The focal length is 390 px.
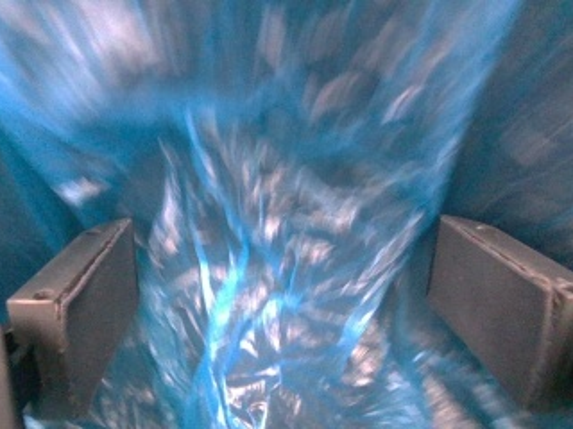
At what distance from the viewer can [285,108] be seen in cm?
8.7

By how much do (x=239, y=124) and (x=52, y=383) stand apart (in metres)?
0.063

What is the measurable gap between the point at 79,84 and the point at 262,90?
0.157 feet

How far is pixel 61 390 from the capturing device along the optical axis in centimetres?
6.4

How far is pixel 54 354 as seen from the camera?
0.062 meters

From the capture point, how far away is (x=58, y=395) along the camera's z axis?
65mm

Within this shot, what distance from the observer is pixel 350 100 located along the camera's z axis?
0.292 feet

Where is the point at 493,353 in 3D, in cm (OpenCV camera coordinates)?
(4.1, 2.8, 8.2)

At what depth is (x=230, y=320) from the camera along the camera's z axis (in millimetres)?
110

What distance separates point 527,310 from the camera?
0.239 feet

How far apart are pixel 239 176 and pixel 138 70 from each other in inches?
1.55

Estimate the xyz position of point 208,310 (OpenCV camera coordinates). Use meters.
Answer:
(-0.022, 0.027, 0.108)

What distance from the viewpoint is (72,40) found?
0.092 m

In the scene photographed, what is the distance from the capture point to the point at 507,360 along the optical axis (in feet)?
0.256

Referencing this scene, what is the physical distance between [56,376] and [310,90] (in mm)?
79

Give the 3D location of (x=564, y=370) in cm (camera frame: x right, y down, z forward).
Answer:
(4.7, 2.7, 7.1)
